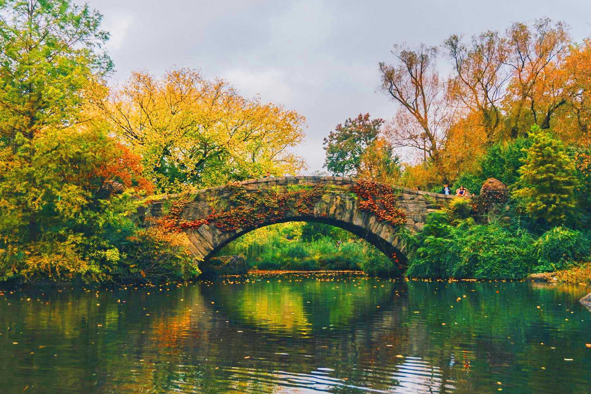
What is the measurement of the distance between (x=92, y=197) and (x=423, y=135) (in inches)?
828

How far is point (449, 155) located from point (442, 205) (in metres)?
10.7

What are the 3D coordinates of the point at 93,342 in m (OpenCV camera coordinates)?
(-2.27, 1.64, 6.21)

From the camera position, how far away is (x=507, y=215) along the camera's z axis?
1923 cm

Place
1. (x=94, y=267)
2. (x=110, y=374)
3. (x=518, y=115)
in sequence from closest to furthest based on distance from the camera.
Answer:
(x=110, y=374) → (x=94, y=267) → (x=518, y=115)

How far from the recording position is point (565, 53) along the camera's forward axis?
29.2 meters

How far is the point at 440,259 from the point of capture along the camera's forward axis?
1821 cm

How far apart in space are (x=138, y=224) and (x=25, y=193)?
3.85 m

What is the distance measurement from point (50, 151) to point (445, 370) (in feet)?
43.6

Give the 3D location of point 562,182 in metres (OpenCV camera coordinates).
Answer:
(8.71, -0.49, 18.10)

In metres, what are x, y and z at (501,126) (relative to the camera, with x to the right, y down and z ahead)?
(11.14, -3.81, 30.01)

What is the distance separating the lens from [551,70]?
93.2ft

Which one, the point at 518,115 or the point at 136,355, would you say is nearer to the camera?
the point at 136,355

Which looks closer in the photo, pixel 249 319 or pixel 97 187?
pixel 249 319

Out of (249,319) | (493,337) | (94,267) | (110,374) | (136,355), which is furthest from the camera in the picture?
(94,267)

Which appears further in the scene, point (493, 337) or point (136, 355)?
point (493, 337)

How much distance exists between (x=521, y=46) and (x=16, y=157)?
83.4 ft

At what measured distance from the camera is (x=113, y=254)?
1507cm

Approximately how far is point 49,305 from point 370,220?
11.6 metres

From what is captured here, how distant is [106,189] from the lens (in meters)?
16.3

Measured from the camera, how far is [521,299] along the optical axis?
10.9 m

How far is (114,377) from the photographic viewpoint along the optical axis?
15.0ft

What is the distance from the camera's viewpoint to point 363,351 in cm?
574
